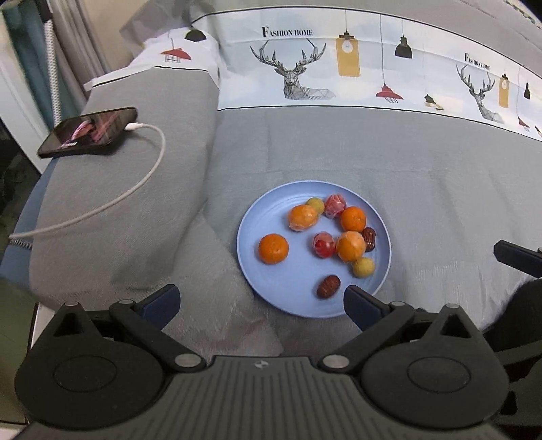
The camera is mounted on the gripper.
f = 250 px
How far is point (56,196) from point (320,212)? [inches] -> Straight line: 13.1 in.
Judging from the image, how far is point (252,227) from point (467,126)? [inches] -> Around 24.5 in.
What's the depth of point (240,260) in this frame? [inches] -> The depth is 11.6 in.
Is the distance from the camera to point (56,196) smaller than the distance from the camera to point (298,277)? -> Yes.
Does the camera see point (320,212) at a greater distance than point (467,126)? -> No.
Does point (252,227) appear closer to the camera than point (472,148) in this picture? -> Yes.
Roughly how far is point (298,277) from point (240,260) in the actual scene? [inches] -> approx 2.9 in
